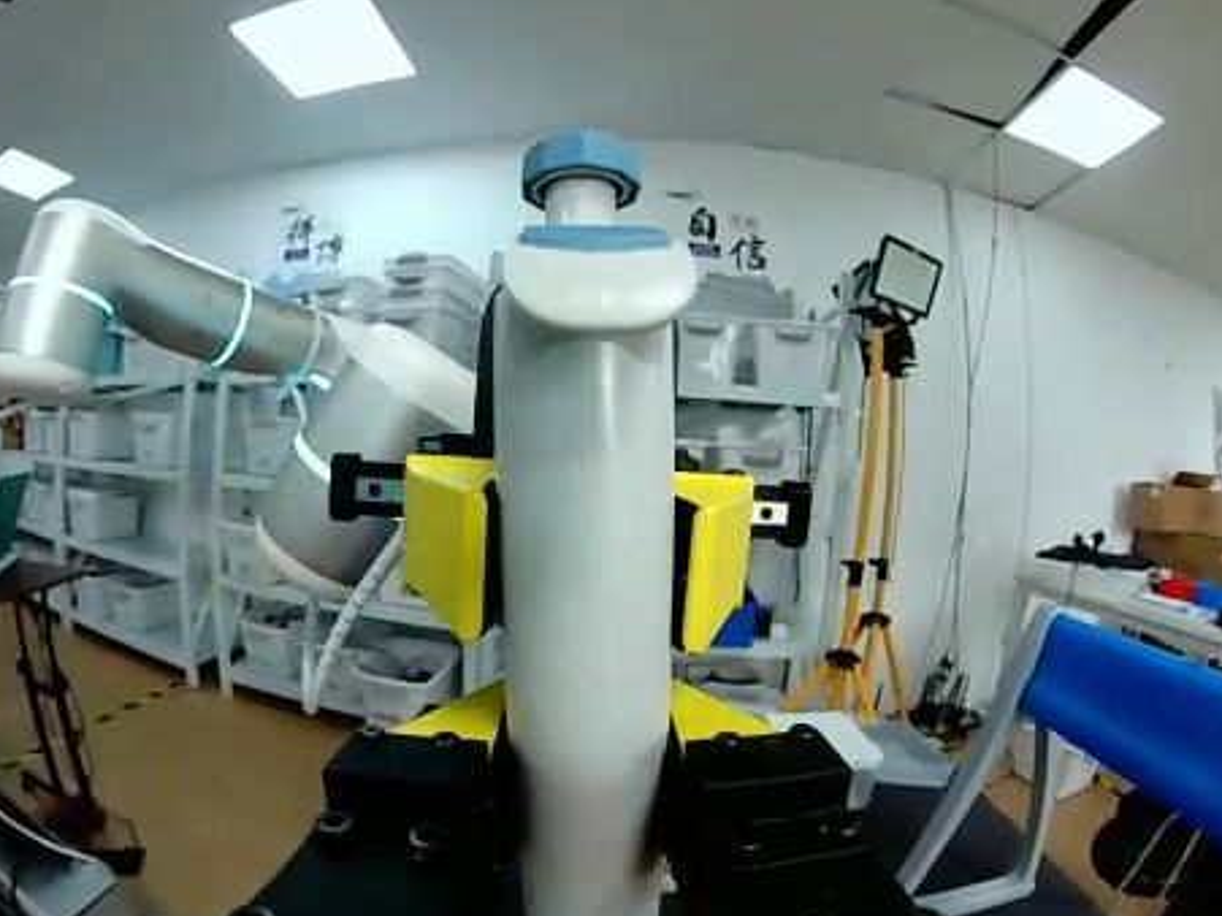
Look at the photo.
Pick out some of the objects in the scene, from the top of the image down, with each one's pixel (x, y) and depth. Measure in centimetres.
1. clear plastic storage bin: [443, 321]; 192.3 cm
2. clear plastic storage bin: [792, 364]; 178.0 cm
3. clear plastic storage bin: [155, 434]; 197.0 cm
4. clear plastic storage bin: [269, 445]; 199.0 cm
5. clear plastic storage bin: [242, 559]; 195.4 cm
6. clear plastic storage bin: [142, 602]; 210.3 cm
7. clear plastic storage bin: [272, 646]; 201.3 cm
8. white storage shelf: [253, 657]; 205.3 cm
9. clear plastic storage bin: [394, 678]; 191.3 cm

